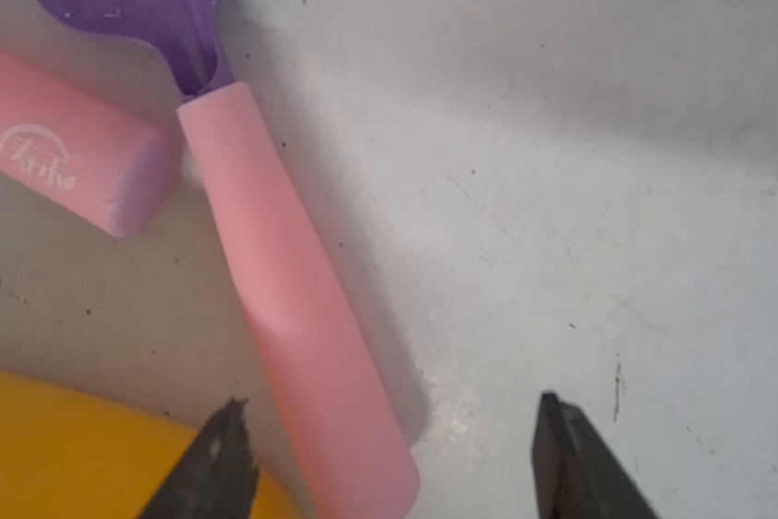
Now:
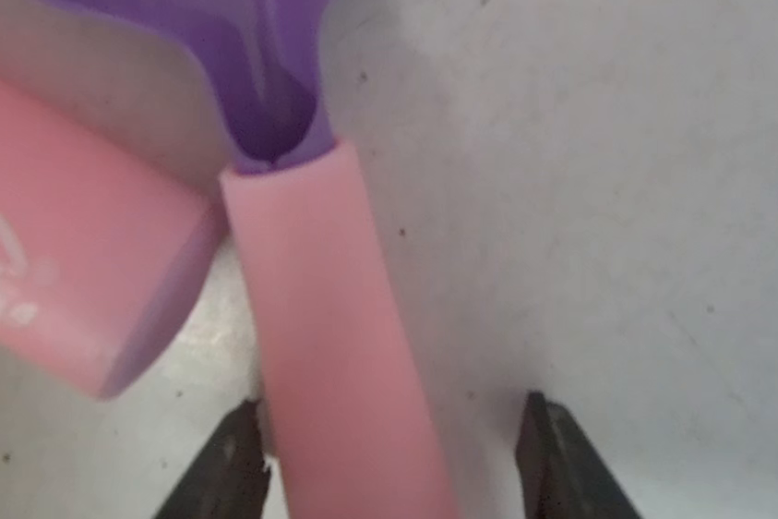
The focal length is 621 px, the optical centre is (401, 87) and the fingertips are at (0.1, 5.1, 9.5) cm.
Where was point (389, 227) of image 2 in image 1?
[275, 139]
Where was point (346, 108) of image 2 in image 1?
[240, 68]
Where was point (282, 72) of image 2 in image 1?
[201, 48]
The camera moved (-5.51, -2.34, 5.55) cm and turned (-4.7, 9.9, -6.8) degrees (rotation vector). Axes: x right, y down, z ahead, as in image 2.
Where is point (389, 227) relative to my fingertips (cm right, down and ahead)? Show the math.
Match in image 1: (275, 139)
Lens distortion: small
With the camera's turn undone = (275, 139) rotated by (4.7, -9.9, 6.8) degrees = (156, 67)
Shift in x = 156 - 389 = -233 px
Pixels from centre = 156 - 401 = -245 px
Depth = (focal length * move right - pixels from centre * move ahead) / shift = (621 * (-5.51) - (-245) * 5.55) / (-233) = (-3421.71 - (-1359.75)) / (-233) = -2061.96 / (-233) = 8.8 cm
Right of the camera = (x - centre x) * depth / focal length = (389 - 401) * 8.8 / 621 = -0.2 cm
Down from the camera = (y - centre y) * depth / focal length = (227 - 87) * 8.8 / 621 = 2.0 cm
Offset = (right, down, depth) - fingertips = (-0.2, 2.0, 8.8) - (0.1, 5.1, 9.5) = (-0.3, -3.1, -0.7) cm
If I closed now, would that point be between the fingertips? no
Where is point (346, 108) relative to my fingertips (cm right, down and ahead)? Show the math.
Match in image 1: (240, 68)
Lens distortion: small
With the camera's turn undone = (240, 68) rotated by (4.7, -9.9, 6.8) degrees = (124, -13)
Shift in x = 124 - 346 = -222 px
Pixels from centre = 124 - 401 = -277 px
Depth = (focal length * move right - pixels from centre * move ahead) / shift = (621 * (-5.51) - (-277) * 5.55) / (-222) = (-3421.71 - (-1537.35)) / (-222) = -1884.36 / (-222) = 8.5 cm
Right of the camera = (x - centre x) * depth / focal length = (346 - 401) * 8.5 / 621 = -0.8 cm
Down from the camera = (y - centre y) * depth / focal length = (108 - 87) * 8.5 / 621 = 0.3 cm
Offset = (right, down, depth) - fingertips = (-0.8, 0.3, 8.5) - (0.1, 5.1, 9.5) = (-0.9, -4.8, -1.0) cm
If I closed now, would that point be between the fingertips? no
